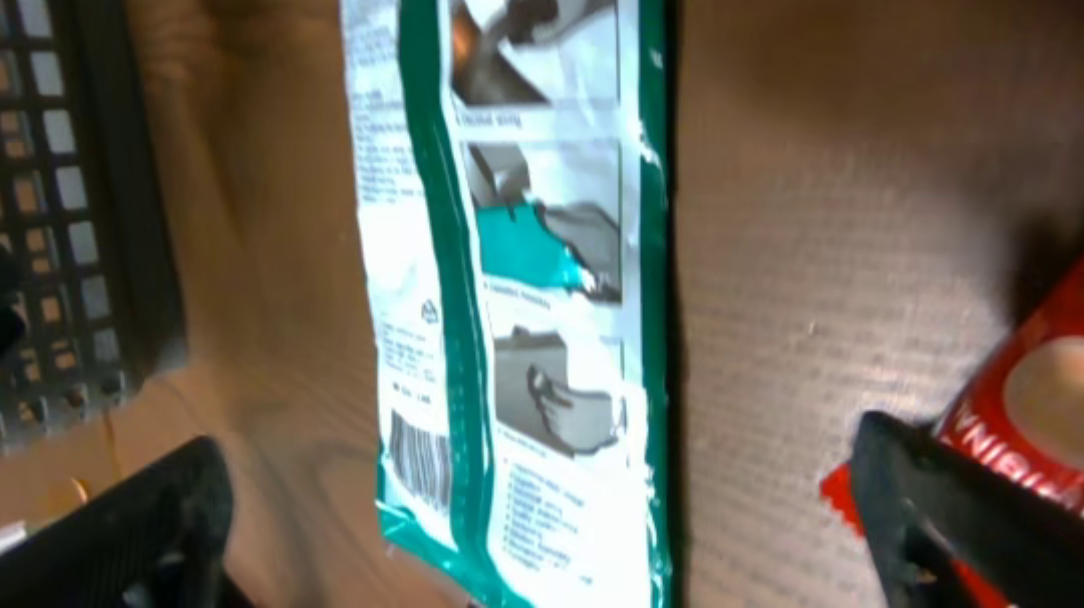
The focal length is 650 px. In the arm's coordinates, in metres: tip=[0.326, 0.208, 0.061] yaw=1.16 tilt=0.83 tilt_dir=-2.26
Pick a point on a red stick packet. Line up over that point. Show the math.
Red stick packet: pixel (1058, 416)
Going straight down, the gripper lands at: (764, 351)
Offset right in the image ≈ 0.052 m
Offset up in the image ≈ 0.010 m (measured in the arm's xy plane; from this camera angle, the point appears below the landing spot)
Image right, in the arm's axes = (cos(yaw), sin(yaw)) = (cos(1.16), sin(1.16)) = (0.399, 0.917)
Image up, in the arm's axes = (-sin(yaw), cos(yaw)) = (-0.917, 0.399)
Move = offset right × image right + offset up × image up = 0.052 × (0.399, 0.917) + 0.010 × (-0.917, 0.399) = (0.012, 0.052) m
Target = tip + move = (0.326, 0.208) + (0.012, 0.052) = (0.338, 0.260) m
Distance to move = √(0.012² + 0.052²) = 0.053 m
Lined up before moving (within 0.02 m)? 0.053 ≥ 0.02, so no
